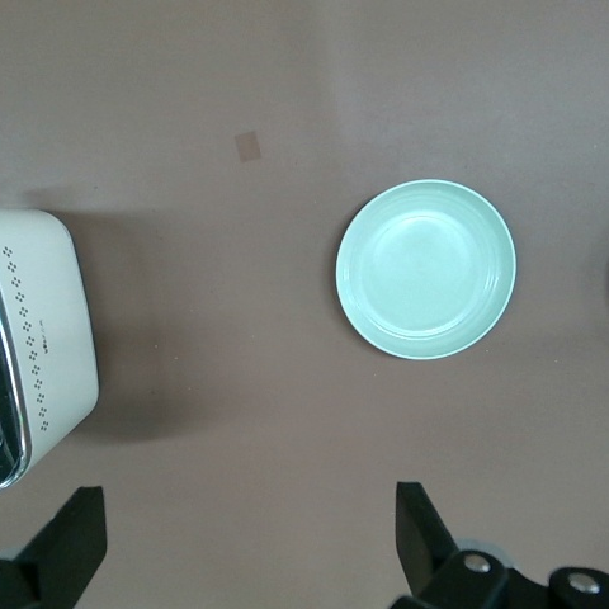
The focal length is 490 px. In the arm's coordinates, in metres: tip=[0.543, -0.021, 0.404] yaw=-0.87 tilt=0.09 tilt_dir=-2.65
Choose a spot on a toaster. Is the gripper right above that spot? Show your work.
Toaster: pixel (27, 341)
Going straight down, the gripper lands at: (282, 300)
Error right in the picture ≈ -0.220 m
Error up in the picture ≈ -0.008 m
Picture right, in the arm's axes = (cos(yaw), sin(yaw)) = (cos(-0.87), sin(-0.87)) = (0.645, -0.764)
Picture up, in the arm's axes = (-sin(yaw), cos(yaw)) = (0.764, 0.645)
Move = error right * picture right + error up * picture up = -0.220 * (0.645, -0.764) + (-0.008) * (0.764, 0.645) = (-0.148, 0.163) m
New position = tip + move = (0.543, -0.021) + (-0.148, 0.163) = (0.395, 0.142) m
Distance to move = sqrt((-0.148)^2 + 0.163^2) = 0.220 m
Lined up (within 0.02 m)? 0.220 >= 0.02, so no
